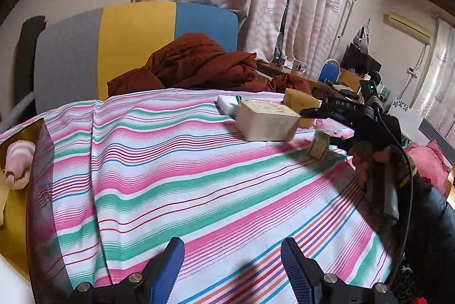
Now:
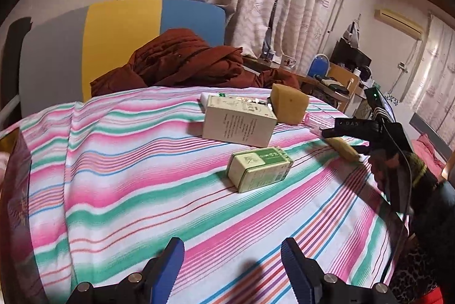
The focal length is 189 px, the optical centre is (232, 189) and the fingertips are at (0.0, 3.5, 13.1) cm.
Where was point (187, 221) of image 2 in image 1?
[209, 208]
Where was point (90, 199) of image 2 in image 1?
[118, 186]
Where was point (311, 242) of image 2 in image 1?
[310, 242]
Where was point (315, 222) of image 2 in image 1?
[316, 222]
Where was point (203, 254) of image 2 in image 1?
[223, 238]
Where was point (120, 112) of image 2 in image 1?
[141, 110]
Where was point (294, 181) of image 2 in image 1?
[306, 179]
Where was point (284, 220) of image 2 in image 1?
[294, 213]
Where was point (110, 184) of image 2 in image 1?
[137, 173]
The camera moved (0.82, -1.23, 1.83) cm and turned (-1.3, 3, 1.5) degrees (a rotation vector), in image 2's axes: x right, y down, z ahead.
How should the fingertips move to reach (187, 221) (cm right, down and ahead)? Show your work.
Match in image 1: (209, 208)
Lens distortion: too large to triangulate
Estimated depth ≈ 15.1 cm
Right of the camera ≈ -3.7 cm
Down from the camera ≈ 2.7 cm
From the fingertips = (right, down, depth) - fingertips = (-3.7, 2.7, 15.1) - (0.0, 3.5, 13.1) = (-3.7, -0.8, 2.0) cm
Between the fingers? no
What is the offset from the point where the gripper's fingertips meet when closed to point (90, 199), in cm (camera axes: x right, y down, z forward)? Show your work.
Match in image 1: (118, 186)
Lens distortion: too large to triangulate
Estimated depth ≈ 12.6 cm
Right of the camera ≈ -11.9 cm
Down from the camera ≈ 0.9 cm
From the fingertips = (right, down, depth) - fingertips = (-11.9, 0.9, 12.6) - (0.0, 3.5, 13.1) = (-11.9, -2.6, -0.5) cm
Between the fingers? no
